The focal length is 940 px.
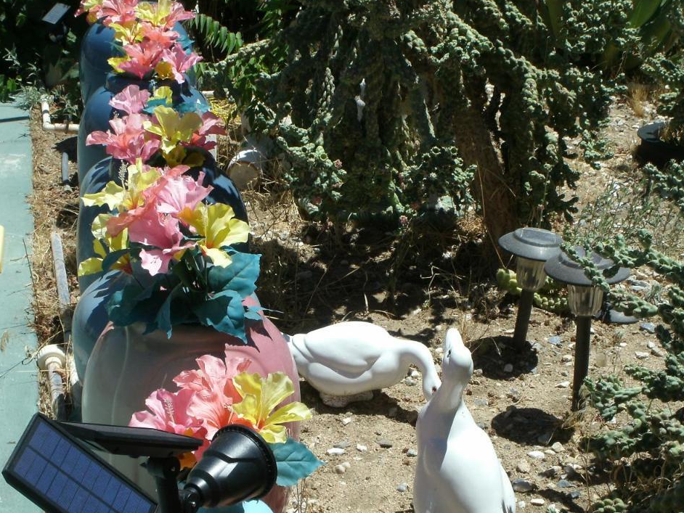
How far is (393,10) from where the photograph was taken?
425cm

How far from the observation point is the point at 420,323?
14.7ft

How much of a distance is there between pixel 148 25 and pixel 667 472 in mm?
2981

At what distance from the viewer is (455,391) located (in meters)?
2.93

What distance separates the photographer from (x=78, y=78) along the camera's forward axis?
700 centimetres

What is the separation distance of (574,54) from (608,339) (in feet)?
4.62

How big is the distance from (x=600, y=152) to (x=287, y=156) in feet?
5.07

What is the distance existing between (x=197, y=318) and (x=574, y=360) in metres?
1.90

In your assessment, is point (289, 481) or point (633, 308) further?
point (633, 308)

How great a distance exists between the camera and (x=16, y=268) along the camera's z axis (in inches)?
192

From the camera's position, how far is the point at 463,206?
16.4ft

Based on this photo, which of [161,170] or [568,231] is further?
[568,231]

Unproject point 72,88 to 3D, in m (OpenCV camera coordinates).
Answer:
(-2.04, -1.27, 7.11)

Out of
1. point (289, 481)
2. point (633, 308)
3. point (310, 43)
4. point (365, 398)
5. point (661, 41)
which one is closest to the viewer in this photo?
point (289, 481)

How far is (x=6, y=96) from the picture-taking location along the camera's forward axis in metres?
7.23

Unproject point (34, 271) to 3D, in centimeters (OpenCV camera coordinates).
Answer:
(-157, 7, 477)

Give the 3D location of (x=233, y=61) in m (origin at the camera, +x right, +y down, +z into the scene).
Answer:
(-0.53, -0.96, 4.65)

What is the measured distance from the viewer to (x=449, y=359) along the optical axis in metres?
2.93

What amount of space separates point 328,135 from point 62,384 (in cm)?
162

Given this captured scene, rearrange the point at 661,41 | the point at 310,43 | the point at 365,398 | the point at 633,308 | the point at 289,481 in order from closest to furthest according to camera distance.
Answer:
the point at 289,481
the point at 633,308
the point at 365,398
the point at 310,43
the point at 661,41

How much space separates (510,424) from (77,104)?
4539 mm

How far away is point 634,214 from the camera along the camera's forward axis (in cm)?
523

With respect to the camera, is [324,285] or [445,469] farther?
[324,285]
